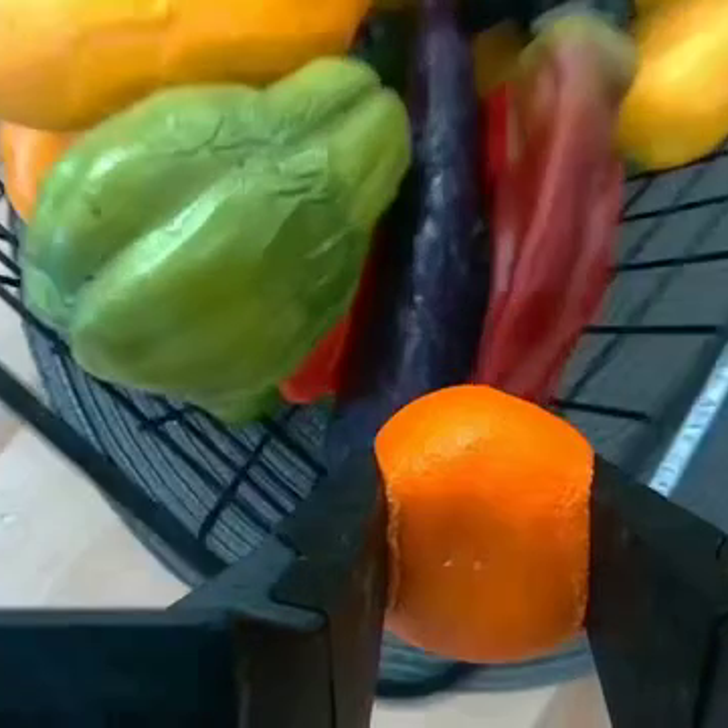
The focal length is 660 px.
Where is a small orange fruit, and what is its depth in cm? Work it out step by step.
Position in the image: (484, 520)
Edges: (485, 387), (485, 662)
Apparent size = 662 - 387 = 275 px
Physical size ≈ 4.2 cm
Distance = focal length * physical size / apparent size = 660 * 4.2 / 275 = 10.1 cm
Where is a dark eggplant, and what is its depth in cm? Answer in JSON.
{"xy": [441, 203], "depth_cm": 18.1}
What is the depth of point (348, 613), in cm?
6.8
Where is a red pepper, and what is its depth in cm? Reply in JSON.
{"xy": [557, 203], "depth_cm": 15.6}
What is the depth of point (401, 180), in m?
0.186
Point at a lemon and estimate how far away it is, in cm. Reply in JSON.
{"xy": [698, 73], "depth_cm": 21.0}
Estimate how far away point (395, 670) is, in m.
0.250
